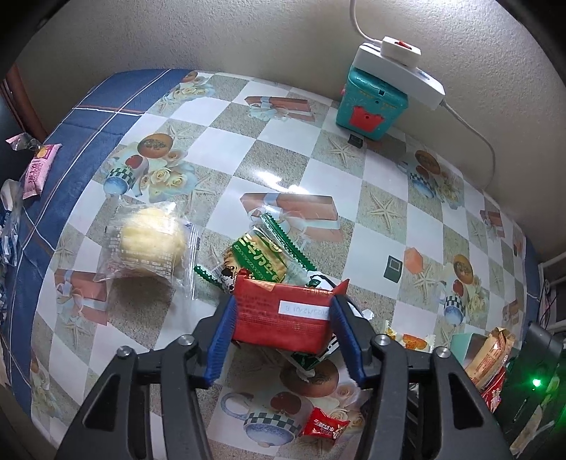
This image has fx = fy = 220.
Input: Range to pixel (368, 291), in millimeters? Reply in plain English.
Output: The distance from the camera to pixel (368, 291) is 189 mm.
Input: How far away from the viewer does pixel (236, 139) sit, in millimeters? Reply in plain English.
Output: In this image, the depth of pixel (236, 139) is roughly 228 mm.
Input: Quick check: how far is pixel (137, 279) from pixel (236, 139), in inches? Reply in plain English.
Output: A straight line from pixel (137, 279) to pixel (236, 139) would be 7.2 in long.
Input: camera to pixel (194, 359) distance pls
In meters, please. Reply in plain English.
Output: From the lens, pixel (194, 359) is about 0.067 m away.
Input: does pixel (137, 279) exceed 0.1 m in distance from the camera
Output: yes
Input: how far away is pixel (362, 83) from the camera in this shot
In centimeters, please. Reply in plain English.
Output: Measured from the camera, pixel (362, 83) is 18.6 cm away.
